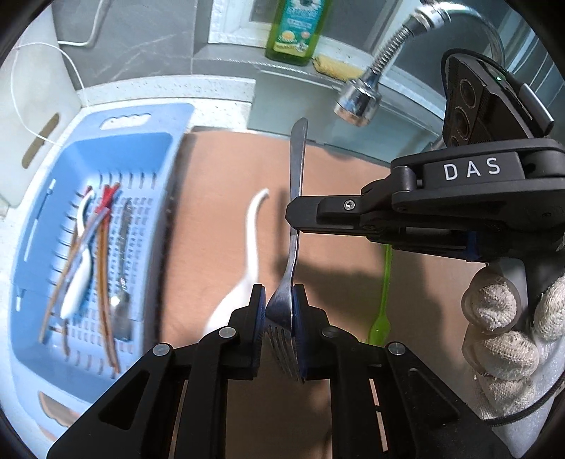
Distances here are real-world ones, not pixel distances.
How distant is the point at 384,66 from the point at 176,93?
35.4 cm

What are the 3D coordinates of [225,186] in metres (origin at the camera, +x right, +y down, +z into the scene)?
(-0.060, -0.054, 0.233)

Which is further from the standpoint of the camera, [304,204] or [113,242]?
[113,242]

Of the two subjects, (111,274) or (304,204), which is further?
(111,274)

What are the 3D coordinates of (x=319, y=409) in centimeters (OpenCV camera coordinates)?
(3.7, 15.9, 14.9)

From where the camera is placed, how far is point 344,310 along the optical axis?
0.20 m

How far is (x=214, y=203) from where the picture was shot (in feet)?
0.73

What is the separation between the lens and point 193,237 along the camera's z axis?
0.20 metres

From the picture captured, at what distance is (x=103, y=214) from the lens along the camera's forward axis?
0.631 feet

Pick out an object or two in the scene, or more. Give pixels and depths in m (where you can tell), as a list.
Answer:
- tan mat [219,212]: 0.218 m
- white spoon [253,240]: 0.203 m
- blue slotted basket [148,148]: 0.187 m
- green spoon [383,300]: 0.207 m
- metal fork [293,252]

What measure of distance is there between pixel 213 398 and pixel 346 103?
0.854 ft

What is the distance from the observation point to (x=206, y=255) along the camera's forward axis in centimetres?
19.6

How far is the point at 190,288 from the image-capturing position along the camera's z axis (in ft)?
0.59

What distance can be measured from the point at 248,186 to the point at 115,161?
0.17 metres

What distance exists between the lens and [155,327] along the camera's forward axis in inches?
6.18

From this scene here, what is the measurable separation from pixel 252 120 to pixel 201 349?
31.9 cm

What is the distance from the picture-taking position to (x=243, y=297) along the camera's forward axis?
7.30 inches

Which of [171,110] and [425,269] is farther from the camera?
[425,269]
